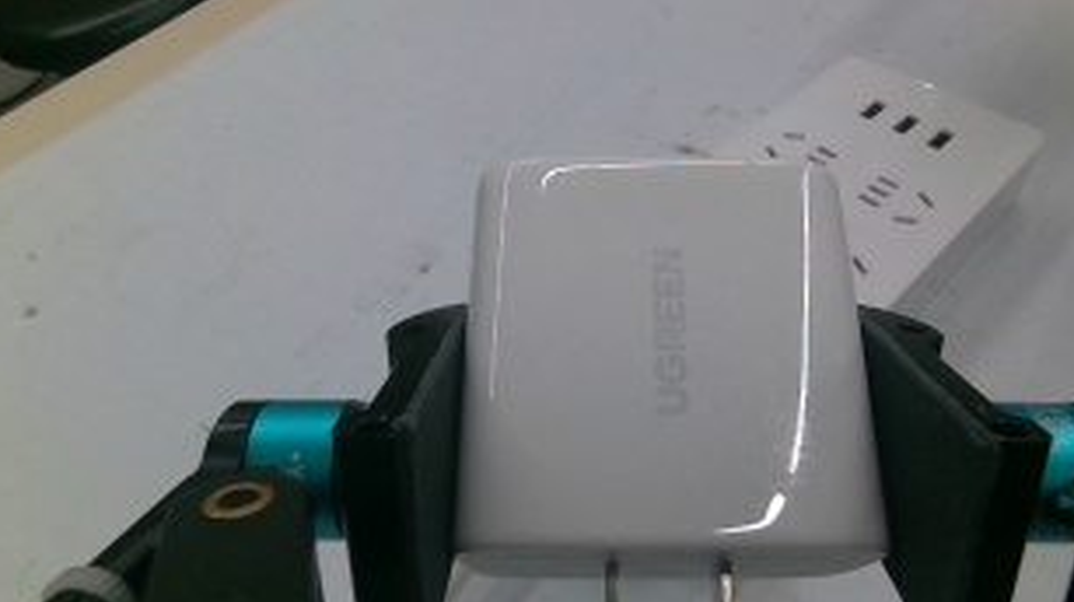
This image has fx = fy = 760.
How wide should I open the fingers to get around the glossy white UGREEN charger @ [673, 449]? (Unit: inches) 1.9 in
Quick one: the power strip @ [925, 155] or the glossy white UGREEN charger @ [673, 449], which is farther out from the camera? The power strip
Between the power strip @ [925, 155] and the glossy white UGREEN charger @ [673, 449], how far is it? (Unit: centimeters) 23.2 cm
